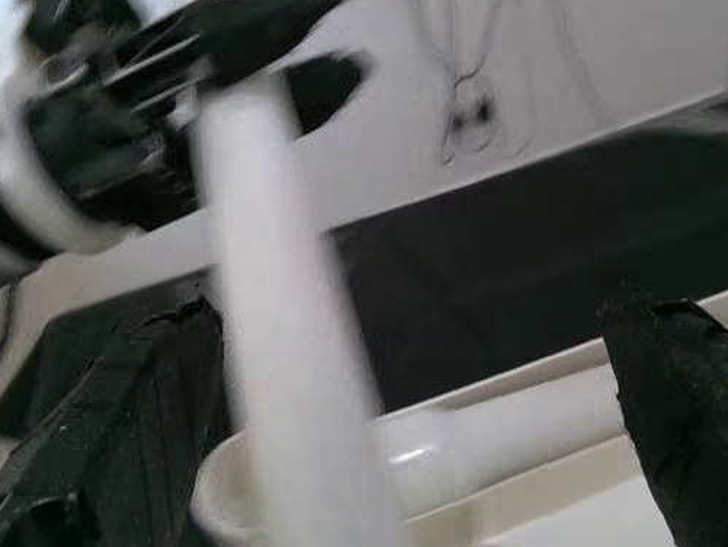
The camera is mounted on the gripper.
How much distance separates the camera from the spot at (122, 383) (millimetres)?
73 mm.
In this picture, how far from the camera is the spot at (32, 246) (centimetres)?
21.1 cm.
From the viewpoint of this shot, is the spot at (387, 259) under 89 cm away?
Yes.
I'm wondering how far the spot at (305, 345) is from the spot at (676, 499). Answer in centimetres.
9.2 cm.
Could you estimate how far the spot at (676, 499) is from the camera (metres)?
0.080 m.
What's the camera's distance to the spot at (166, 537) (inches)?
3.1 in.
